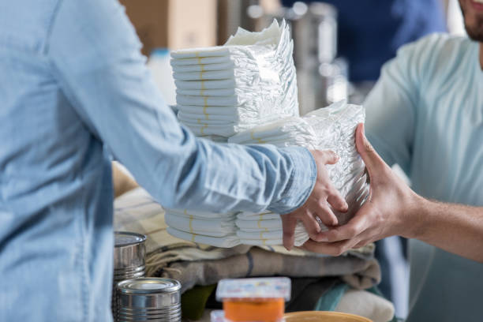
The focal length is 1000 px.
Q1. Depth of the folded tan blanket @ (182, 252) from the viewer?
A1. 159.4 cm

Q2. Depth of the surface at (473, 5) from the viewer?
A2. 199.1 cm

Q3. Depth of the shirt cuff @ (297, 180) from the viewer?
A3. 134.9 cm

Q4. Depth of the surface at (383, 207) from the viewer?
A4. 163.9 cm

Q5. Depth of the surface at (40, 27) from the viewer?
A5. 120.1 cm

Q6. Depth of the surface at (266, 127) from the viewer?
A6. 145.4 cm

